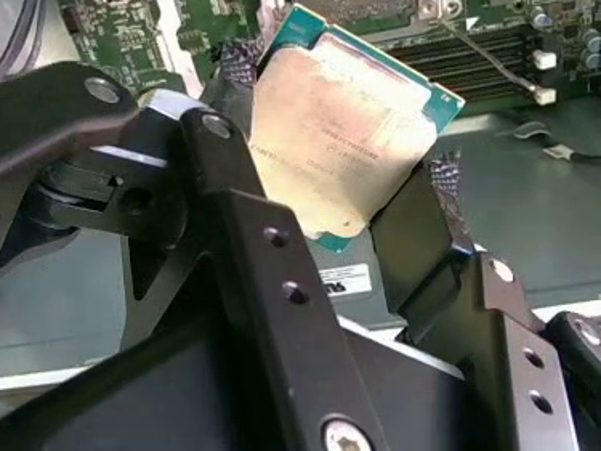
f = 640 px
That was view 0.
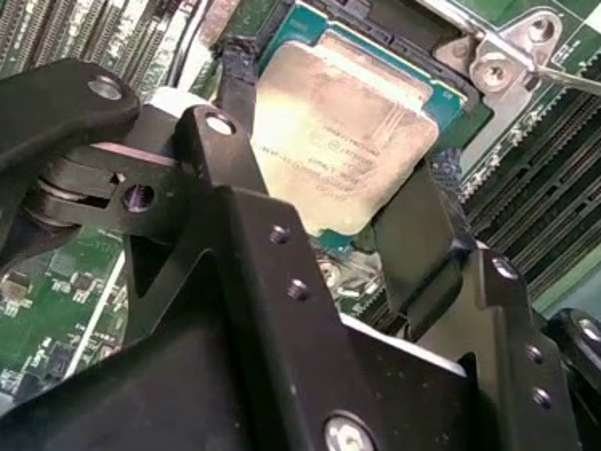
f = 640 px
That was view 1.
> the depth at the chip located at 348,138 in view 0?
Roughly 14.4 centimetres from the viewpoint.
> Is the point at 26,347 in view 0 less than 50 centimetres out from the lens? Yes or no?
yes
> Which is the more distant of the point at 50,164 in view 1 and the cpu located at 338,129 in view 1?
The cpu located at 338,129 in view 1 is more distant.
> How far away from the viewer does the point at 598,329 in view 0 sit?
Approximately 11.8 centimetres.
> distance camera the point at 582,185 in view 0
About 28.9 centimetres from the camera.
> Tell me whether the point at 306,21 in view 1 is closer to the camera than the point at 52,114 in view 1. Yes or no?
no
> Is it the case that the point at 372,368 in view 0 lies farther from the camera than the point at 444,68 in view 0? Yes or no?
no
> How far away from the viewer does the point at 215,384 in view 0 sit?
Somewhere near 7.0 centimetres.
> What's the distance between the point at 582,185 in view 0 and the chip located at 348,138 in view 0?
About 18.5 centimetres, straight-line.
